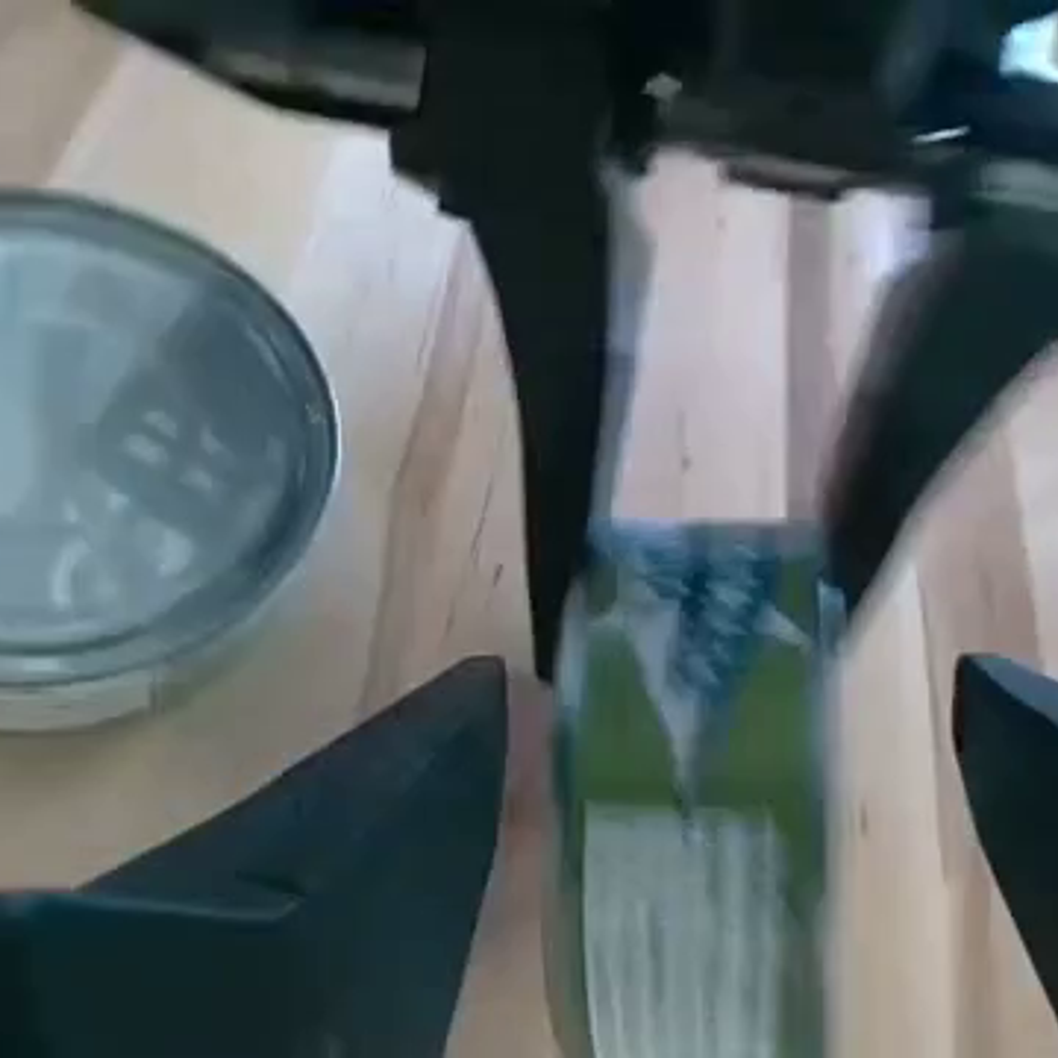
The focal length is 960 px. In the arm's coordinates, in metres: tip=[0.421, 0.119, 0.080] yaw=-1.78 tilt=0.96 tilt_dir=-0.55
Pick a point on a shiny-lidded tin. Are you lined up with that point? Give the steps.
Shiny-lidded tin: at (19, 456)
Spot straight below the gripper: (723, 709)
Gap right in the picture ≈ -0.090 m
Gap up in the picture ≈ 0.041 m
Picture right, in the arm's axes = (cos(yaw), sin(yaw)) = (cos(-1.78), sin(-1.78)) = (-0.208, -0.978)
Picture up, in the arm's axes = (-sin(yaw), cos(yaw)) = (0.978, -0.208)
Move = gap right × picture right + gap up × picture up = -0.090 × (-0.208, -0.978) + 0.041 × (0.978, -0.208) = (0.059, 0.079) m
Target = tip + move = (0.421, 0.119) + (0.059, 0.079) = (0.480, 0.198) m
Distance to move = √(0.059² + 0.079²) = 0.099 m
Lined up (within 0.02 m)? 0.099 ≥ 0.02, so no
